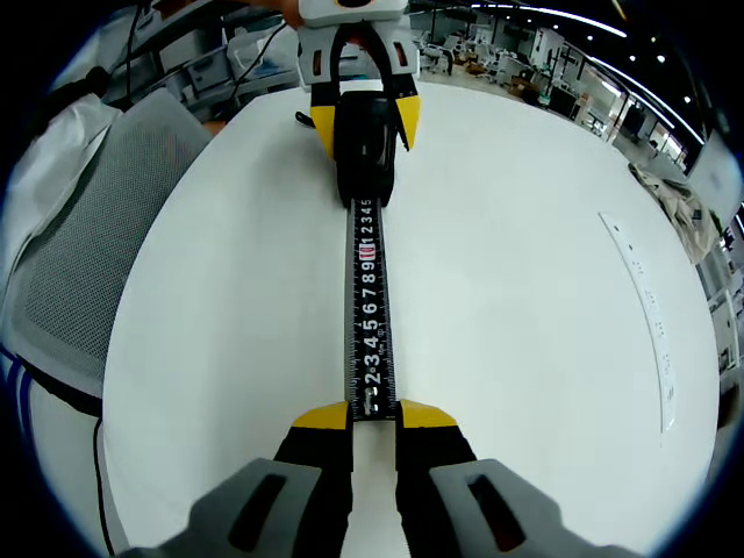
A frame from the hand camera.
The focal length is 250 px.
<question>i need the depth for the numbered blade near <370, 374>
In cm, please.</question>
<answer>Approx. 12cm</answer>
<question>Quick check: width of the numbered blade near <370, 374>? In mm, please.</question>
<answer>Approx. 24mm</answer>
